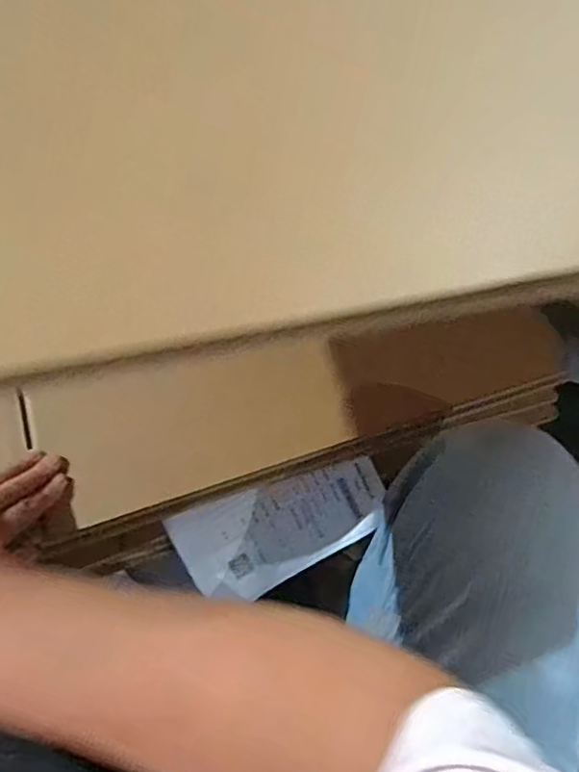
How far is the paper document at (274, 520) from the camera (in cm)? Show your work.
Endpoints: (180, 558), (385, 489)
Physical size ~ 21.1 cm
Apparent size = sqrt((385 - 180)**2 + (558 - 489)**2) = 216 px
Focal length ~ 570 px
Depth = focal length * physical size / apparent size = 570 * 21.1 / 216 = 55.7 cm
